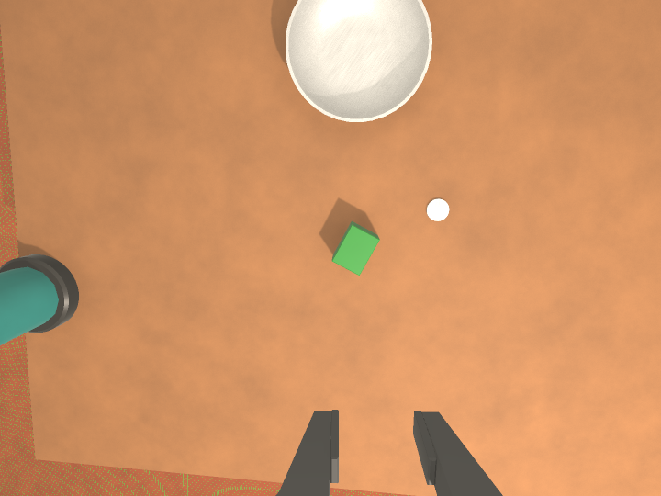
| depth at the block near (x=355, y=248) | 39.9 centimetres |
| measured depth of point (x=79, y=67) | 41.1 centimetres |
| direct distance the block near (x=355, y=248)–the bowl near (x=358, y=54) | 19.6 centimetres |
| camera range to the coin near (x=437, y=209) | 41.9 centimetres |
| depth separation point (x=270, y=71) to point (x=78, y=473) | 98.4 centimetres |
